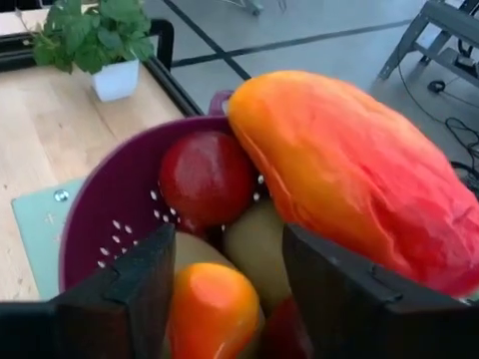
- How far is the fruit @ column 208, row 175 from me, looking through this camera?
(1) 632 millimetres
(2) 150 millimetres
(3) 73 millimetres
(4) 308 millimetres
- (2)
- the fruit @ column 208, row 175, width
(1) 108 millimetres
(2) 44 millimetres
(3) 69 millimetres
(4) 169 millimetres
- (2)
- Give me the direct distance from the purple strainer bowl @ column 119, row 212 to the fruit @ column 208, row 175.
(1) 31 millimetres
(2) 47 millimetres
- (2)
